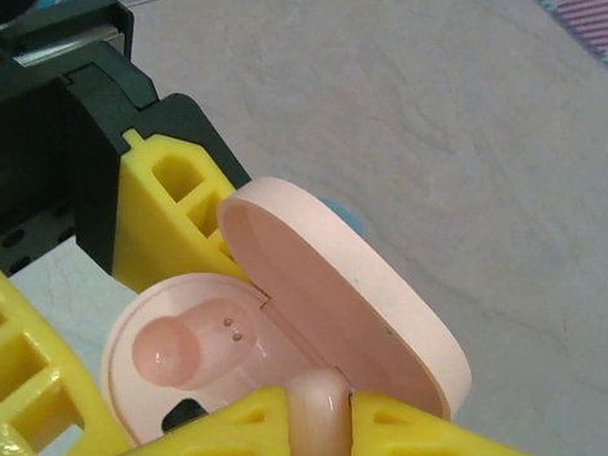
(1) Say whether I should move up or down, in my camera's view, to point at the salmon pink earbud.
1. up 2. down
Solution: 1
